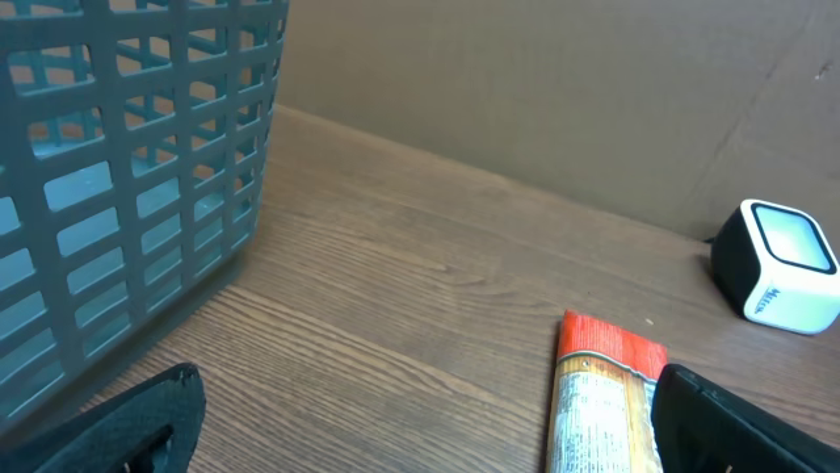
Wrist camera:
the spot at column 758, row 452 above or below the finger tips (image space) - below
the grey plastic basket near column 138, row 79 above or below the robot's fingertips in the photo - above
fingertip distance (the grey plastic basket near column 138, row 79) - 0.167 m
